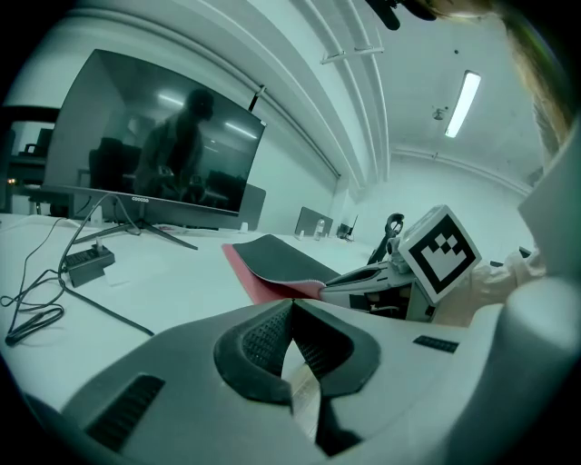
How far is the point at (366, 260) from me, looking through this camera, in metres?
It's 0.928 metres away.
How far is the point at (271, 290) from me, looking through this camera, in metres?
It's 0.270 metres away.
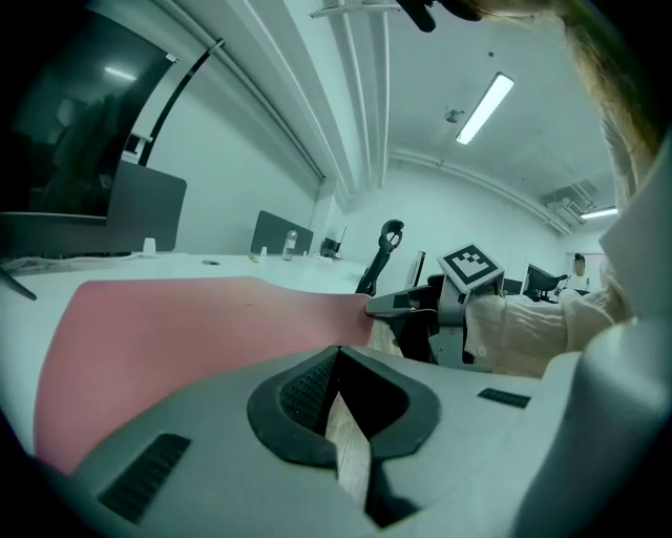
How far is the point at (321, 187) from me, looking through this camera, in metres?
It's 1.974 metres away.
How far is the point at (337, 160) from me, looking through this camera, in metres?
It's 1.755 metres away.
